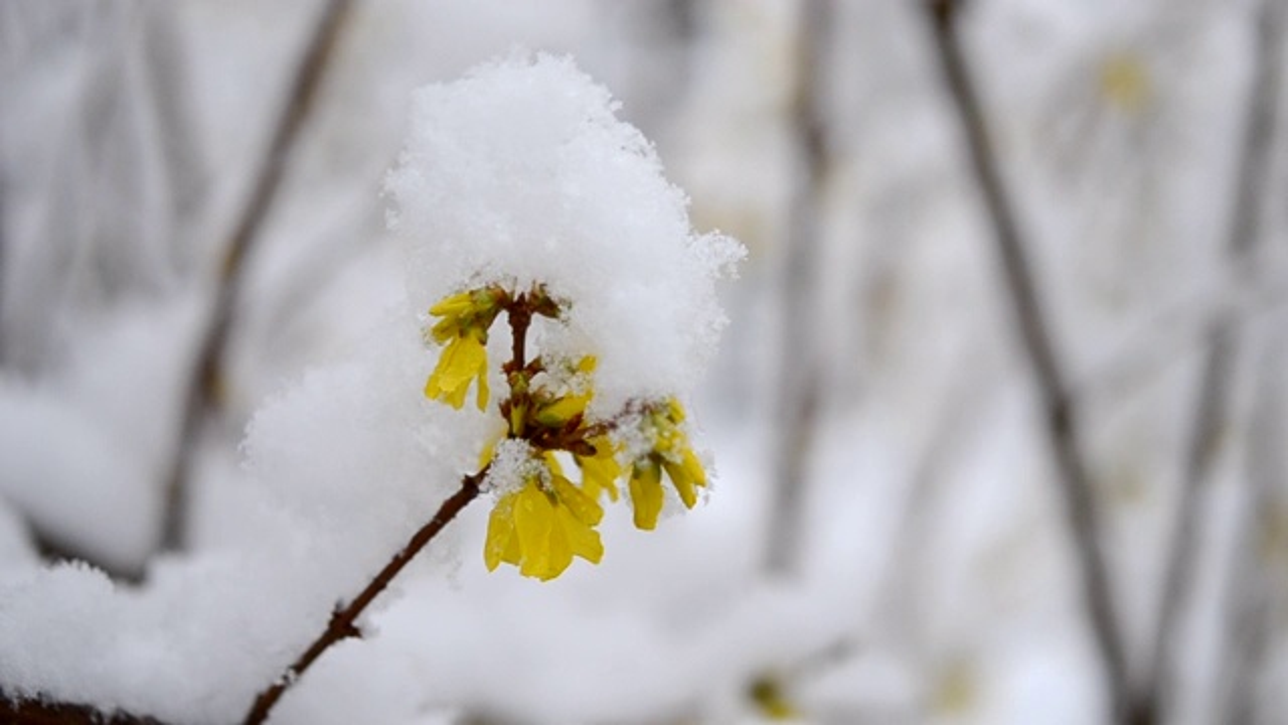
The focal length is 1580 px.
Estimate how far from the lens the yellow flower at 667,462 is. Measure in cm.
28.0 centimeters
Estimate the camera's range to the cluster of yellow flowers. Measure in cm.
28.3 centimeters
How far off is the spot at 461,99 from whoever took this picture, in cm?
30.9 centimeters
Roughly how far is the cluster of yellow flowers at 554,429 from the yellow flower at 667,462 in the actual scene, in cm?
2.1 centimeters
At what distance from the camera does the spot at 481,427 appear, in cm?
31.2 centimeters
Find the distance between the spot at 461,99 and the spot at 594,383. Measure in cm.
6.5 centimeters
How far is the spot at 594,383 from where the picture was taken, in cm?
28.9 centimeters
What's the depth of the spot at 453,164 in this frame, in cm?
30.0 centimeters
